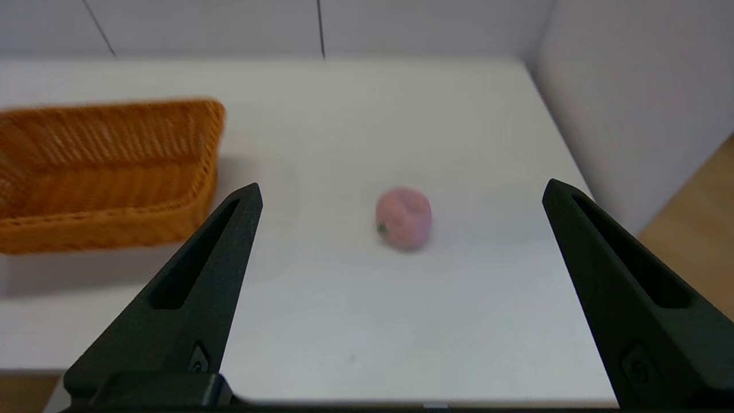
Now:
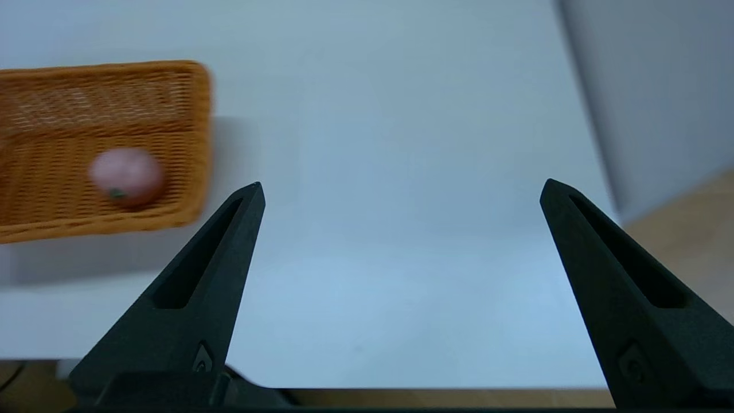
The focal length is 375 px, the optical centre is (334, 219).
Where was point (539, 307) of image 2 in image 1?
[565, 325]
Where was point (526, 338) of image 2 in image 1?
[558, 360]
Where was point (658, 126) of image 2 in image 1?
[627, 133]
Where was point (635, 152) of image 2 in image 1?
[616, 163]
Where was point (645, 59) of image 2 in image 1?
[595, 87]
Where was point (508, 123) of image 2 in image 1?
[488, 164]
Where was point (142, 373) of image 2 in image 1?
on the gripper
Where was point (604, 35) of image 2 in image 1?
[556, 85]
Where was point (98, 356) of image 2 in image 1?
on the gripper
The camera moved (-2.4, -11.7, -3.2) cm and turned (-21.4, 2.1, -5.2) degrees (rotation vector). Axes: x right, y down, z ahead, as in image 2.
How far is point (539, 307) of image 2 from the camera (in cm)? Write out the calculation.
Match in image 1: (565, 325)
Lens distortion: too large to triangulate
Estimated depth ≈ 42.5 cm
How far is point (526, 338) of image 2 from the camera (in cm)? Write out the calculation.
Match in image 1: (558, 360)
Lens distortion: too large to triangulate
Estimated depth ≈ 40.9 cm
